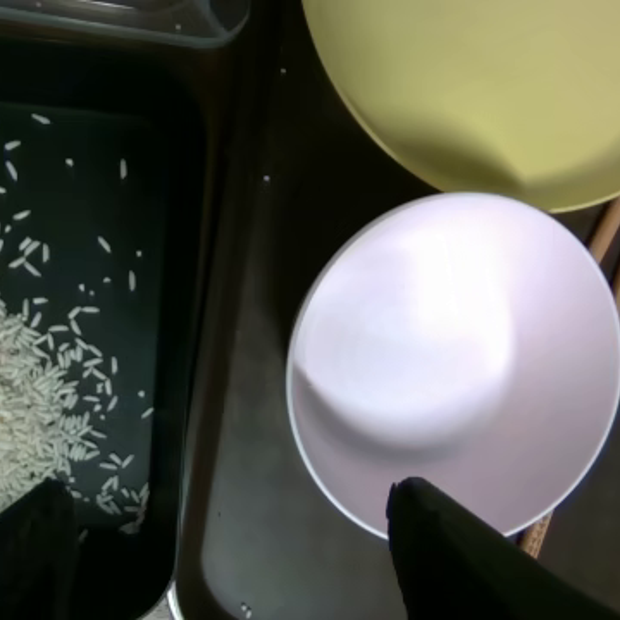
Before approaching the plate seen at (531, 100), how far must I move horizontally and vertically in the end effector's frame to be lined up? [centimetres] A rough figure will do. The sideways and vertical offset from the gripper's axis to the plate seen at (531, 100) is 13 cm right and 5 cm up.
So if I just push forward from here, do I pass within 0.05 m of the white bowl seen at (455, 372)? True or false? false
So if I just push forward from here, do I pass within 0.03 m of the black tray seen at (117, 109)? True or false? false
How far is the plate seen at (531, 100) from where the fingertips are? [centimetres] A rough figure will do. The separation between the fingertips and the plate seen at (531, 100) measures 22 cm.
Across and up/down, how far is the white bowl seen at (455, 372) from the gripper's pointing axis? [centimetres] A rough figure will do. The alignment correction needed for the white bowl seen at (455, 372) in the gripper's frame is 9 cm right and 5 cm down.
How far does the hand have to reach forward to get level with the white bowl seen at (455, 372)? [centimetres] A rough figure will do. The fingertips would draw level with the white bowl seen at (455, 372) after a forward move of 13 cm.
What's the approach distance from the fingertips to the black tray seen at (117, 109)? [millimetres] Looking down the gripper's axis, the fingertips are behind the black tray seen at (117, 109) by 146 mm.
